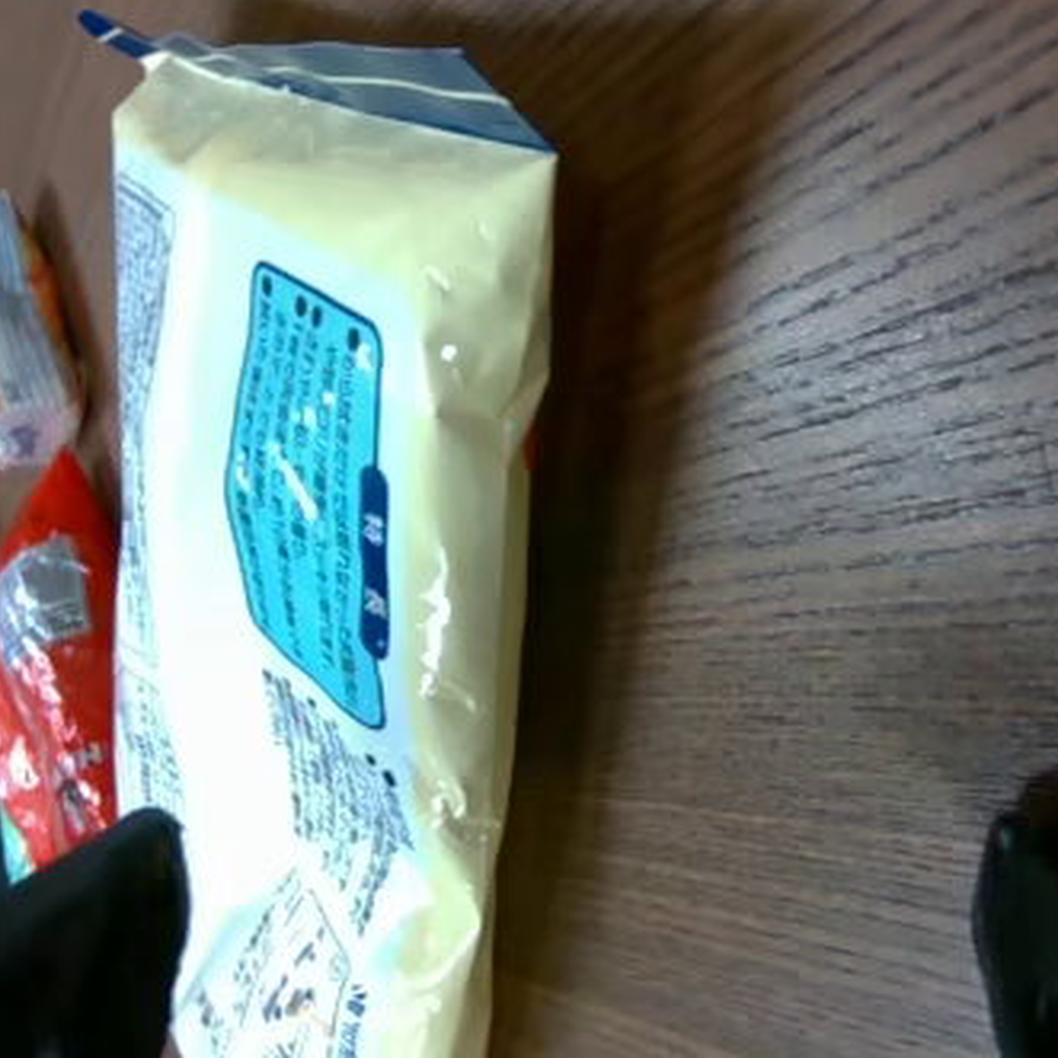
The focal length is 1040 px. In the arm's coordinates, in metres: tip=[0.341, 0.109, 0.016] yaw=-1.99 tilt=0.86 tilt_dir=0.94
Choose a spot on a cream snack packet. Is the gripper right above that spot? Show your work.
Cream snack packet: pixel (334, 174)
Spot straight below the gripper: (801, 746)
Gap right in the picture: about -0.056 m
Gap up in the picture: about 0.060 m
Picture right, in the arm's axes = (cos(yaw), sin(yaw)) = (cos(-1.99), sin(-1.99)) = (-0.407, -0.913)
Picture up, in the arm's axes = (-sin(yaw), cos(yaw)) = (0.913, -0.407)
Move = gap right * picture right + gap up * picture up = -0.056 * (-0.407, -0.913) + 0.060 * (0.913, -0.407) = (0.078, 0.027) m
Goal = tip + move = (0.341, 0.109) + (0.078, 0.027) = (0.419, 0.136) m
Length of the move = sqrt(0.078^2 + 0.027^2) = 0.083 m
Lined up (within 0.02 m)? 0.083 >= 0.02, so no
